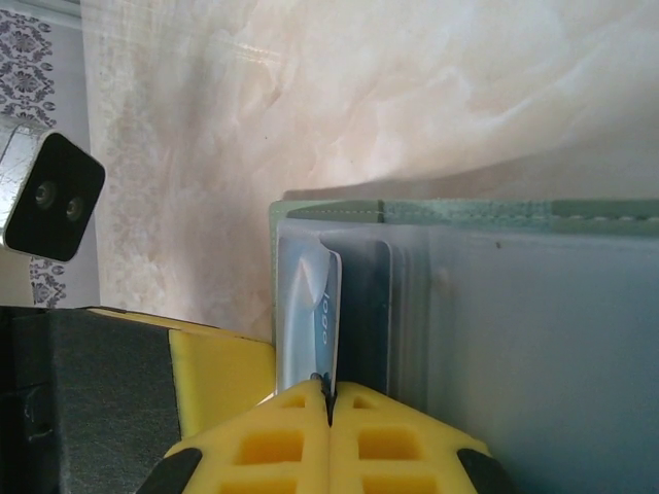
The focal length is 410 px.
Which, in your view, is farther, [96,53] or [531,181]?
[96,53]

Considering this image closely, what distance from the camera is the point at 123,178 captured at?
374mm

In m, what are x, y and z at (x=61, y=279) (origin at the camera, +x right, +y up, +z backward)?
(-0.376, -0.039, -0.562)

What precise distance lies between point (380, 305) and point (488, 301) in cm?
3.0

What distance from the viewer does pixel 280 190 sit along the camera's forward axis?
0.15 meters

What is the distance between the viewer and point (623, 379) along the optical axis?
0.06m

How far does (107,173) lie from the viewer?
0.44 meters

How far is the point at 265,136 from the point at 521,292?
11.3 centimetres

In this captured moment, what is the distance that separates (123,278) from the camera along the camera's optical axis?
39.6 centimetres

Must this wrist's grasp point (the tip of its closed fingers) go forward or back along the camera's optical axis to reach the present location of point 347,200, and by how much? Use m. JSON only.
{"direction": "forward", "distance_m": 0.025}

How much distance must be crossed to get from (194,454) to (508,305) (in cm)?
6.2

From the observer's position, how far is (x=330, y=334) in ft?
0.34

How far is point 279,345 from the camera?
0.14 metres

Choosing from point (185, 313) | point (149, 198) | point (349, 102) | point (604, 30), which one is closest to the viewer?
point (604, 30)

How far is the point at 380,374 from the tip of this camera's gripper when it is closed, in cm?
1.8

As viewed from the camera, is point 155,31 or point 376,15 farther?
point 155,31

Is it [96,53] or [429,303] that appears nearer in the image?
[429,303]

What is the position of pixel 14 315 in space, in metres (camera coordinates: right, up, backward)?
(-0.090, -0.018, -0.115)

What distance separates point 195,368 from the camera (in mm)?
116

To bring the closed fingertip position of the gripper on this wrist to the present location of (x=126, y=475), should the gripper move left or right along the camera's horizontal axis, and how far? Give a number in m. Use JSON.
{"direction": "left", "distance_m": 0.056}

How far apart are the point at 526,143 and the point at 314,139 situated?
0.230 ft

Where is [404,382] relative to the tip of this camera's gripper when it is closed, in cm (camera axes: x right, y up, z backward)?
(1.8, 0.3, -0.6)

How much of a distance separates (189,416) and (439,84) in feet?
0.35

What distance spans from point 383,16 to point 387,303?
0.07 meters

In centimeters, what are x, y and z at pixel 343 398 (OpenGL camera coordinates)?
(0.3, -2.9, -8.0)

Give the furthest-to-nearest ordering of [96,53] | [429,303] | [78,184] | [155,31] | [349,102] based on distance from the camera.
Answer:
[96,53] > [155,31] > [78,184] > [349,102] > [429,303]

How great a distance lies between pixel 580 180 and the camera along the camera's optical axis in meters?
0.07
